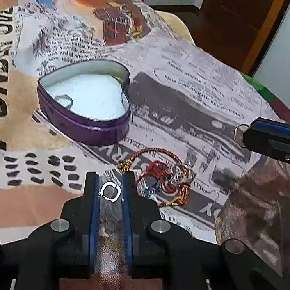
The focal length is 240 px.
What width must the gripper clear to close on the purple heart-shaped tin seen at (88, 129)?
Looks like 91 mm.
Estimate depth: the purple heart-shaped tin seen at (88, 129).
Around 216 mm.
